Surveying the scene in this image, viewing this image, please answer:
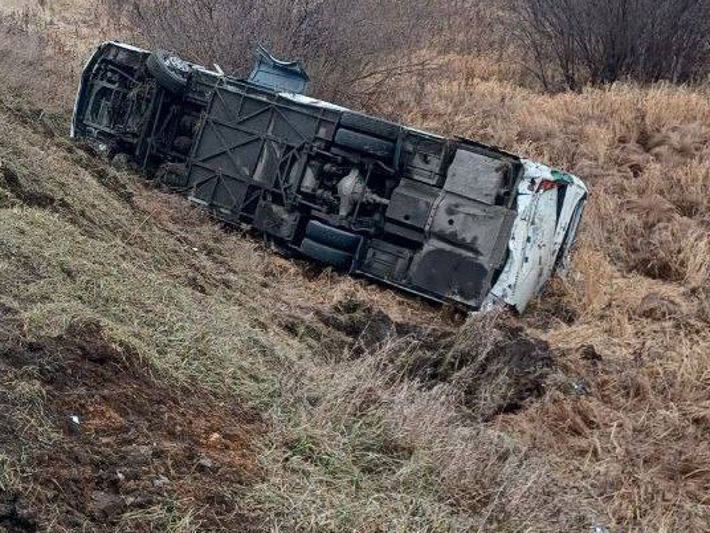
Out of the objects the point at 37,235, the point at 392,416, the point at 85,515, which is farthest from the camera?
the point at 37,235

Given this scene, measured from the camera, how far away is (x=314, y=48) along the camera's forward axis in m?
16.8

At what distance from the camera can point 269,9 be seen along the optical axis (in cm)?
1653

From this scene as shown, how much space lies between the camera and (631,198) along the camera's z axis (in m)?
14.5

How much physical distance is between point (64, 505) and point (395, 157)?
659cm

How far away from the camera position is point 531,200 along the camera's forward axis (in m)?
9.95

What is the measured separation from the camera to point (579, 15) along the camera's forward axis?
21501 mm

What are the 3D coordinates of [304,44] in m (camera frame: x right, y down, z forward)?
(-0.81, -3.45, 16.70)

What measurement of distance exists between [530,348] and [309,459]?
174 inches

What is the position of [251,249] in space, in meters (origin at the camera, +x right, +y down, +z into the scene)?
(-1.06, -0.17, 10.87)

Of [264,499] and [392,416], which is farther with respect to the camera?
[392,416]

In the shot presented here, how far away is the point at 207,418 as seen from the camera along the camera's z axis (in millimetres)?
5376

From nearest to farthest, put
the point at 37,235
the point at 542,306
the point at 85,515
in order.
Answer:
the point at 85,515 < the point at 37,235 < the point at 542,306

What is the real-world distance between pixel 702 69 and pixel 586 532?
713 inches

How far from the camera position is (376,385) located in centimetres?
640

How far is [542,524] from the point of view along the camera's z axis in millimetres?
5171

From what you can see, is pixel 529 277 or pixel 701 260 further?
pixel 701 260

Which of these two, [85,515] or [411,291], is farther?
[411,291]

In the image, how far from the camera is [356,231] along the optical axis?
34.8ft

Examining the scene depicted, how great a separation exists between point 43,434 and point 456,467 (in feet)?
6.85

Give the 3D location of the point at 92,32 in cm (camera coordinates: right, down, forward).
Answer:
(-578, -519, 2298)

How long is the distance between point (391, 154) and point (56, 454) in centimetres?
632

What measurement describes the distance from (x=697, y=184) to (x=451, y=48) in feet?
32.6
